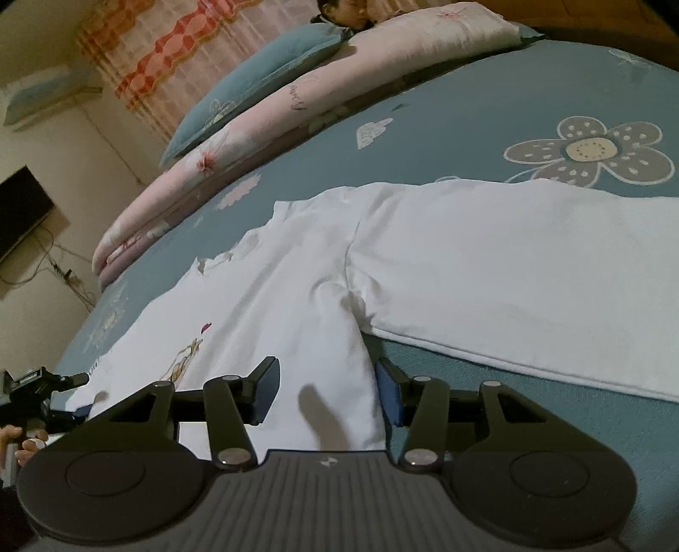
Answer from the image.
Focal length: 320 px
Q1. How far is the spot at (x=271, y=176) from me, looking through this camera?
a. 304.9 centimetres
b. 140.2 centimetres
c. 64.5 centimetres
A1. c.

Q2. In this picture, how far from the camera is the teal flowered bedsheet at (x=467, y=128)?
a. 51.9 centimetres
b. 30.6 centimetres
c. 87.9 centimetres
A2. b.

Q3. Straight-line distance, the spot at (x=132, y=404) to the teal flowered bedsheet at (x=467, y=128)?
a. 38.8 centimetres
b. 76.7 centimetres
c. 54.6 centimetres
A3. a.

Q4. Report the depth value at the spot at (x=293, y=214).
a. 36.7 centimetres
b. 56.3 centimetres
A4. a.

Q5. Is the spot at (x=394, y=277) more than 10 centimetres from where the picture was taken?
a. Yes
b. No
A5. a.

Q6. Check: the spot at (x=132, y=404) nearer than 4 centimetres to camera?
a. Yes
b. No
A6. b.

